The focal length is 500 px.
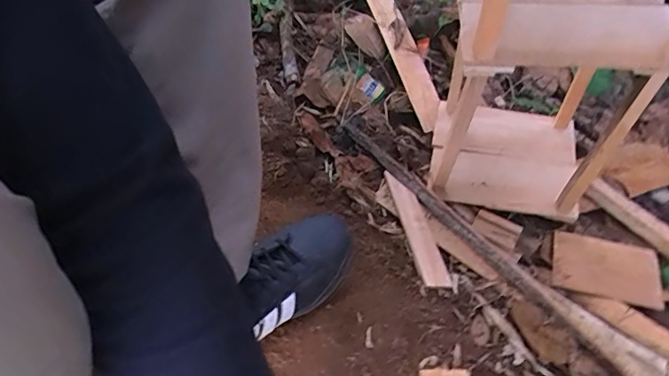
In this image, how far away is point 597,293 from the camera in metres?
0.74

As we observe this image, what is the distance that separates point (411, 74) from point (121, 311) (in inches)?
32.71

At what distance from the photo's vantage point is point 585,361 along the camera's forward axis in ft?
2.14

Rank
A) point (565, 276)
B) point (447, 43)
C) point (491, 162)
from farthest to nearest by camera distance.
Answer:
point (447, 43) → point (491, 162) → point (565, 276)

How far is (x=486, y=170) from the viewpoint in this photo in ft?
2.79

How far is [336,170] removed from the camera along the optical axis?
84.5 cm

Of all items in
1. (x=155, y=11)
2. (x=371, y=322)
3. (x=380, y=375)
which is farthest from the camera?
(x=371, y=322)

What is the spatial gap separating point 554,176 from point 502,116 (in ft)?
0.46

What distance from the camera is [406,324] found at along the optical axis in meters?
0.63

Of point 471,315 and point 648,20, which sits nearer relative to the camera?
point 648,20

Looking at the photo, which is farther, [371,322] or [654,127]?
[654,127]

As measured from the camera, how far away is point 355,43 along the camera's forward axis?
103.3 centimetres

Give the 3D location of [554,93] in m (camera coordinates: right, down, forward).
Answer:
(0.434, -0.186, 0.990)

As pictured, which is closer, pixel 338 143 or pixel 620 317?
pixel 620 317

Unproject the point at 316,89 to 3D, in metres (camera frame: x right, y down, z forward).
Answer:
(-0.034, -0.185, 0.939)

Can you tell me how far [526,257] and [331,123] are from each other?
1.333 feet

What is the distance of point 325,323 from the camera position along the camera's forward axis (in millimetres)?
571

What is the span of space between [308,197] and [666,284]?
0.54 metres

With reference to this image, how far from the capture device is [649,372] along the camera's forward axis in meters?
0.64

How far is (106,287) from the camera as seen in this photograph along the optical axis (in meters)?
0.21

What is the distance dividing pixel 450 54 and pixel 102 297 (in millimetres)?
985

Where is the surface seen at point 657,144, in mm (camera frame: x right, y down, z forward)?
(597, -81, 929)

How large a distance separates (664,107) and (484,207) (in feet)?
1.34
